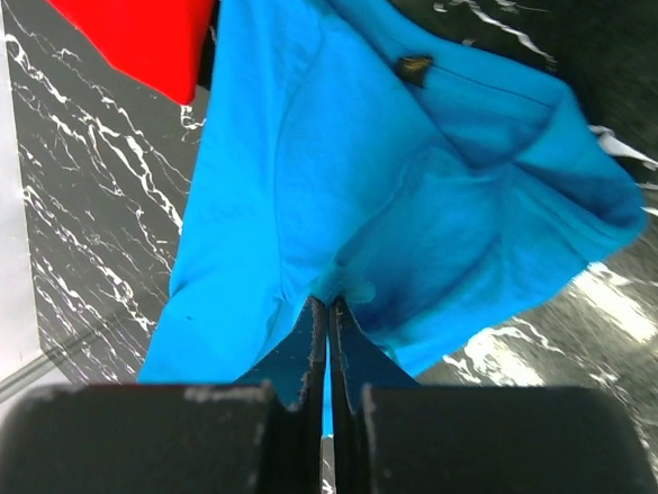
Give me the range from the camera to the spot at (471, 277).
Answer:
About 9.4 inches.
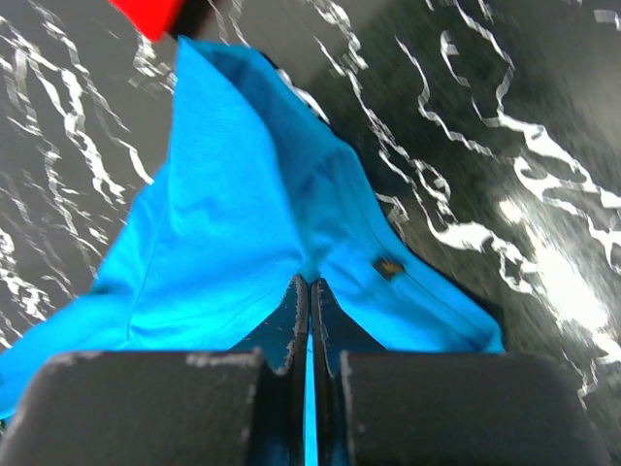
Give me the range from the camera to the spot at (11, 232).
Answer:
About 16.1 inches.
